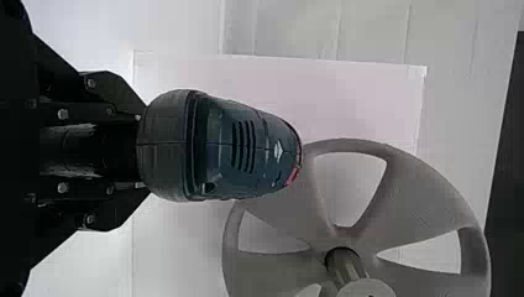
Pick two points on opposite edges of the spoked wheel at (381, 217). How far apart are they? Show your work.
True size ≈ 26.0 cm
Edges: (229, 217), (475, 217)
Size in the image = 475 − 229 = 246 px
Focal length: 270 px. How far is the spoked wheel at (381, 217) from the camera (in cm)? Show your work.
Depth = focal length × true size ÷ size in the image = 270 × 26.0 ÷ 246 = 28.5 cm
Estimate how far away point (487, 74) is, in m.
0.90
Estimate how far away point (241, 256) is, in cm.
31.6
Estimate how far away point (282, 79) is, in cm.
36.8
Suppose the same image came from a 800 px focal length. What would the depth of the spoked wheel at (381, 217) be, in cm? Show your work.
Depth = focal length × true size ÷ size in the image = 800 × 26.0 ÷ 246 = 84.6 cm
